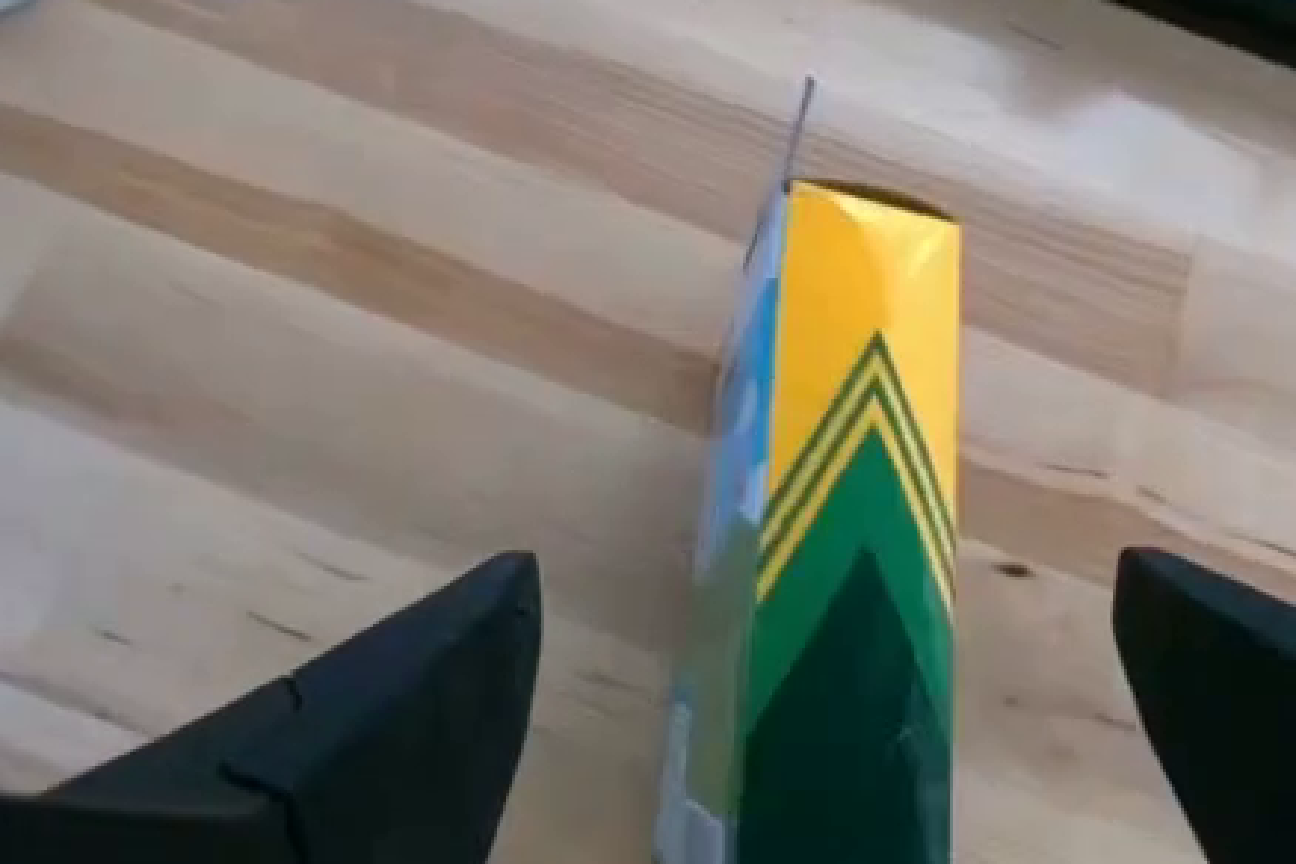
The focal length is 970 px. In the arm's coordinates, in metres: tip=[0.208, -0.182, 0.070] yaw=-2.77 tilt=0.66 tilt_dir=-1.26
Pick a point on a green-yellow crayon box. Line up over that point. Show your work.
Green-yellow crayon box: at (829, 531)
Where the gripper would land: (844, 594)
Gap right in the image ~ -0.002 m
Gap up in the image ~ 0.007 m
Image right, in the arm's axes = (cos(yaw), sin(yaw)) = (cos(-2.77), sin(-2.77)) = (-0.932, -0.363)
Image up, in the arm's axes = (-sin(yaw), cos(yaw)) = (0.363, -0.932)
Move = gap right * image right + gap up * image up = -0.002 * (-0.932, -0.363) + 0.007 * (0.363, -0.932) = (0.004, -0.006) m
Target = tip + move = (0.208, -0.182) + (0.004, -0.006) = (0.212, -0.188) m
Distance to move = sqrt(0.004**2 + (-0.006)**2) = 0.007 m
Lined up before moving (within 0.02 m)? 0.007 < 0.02, so yes
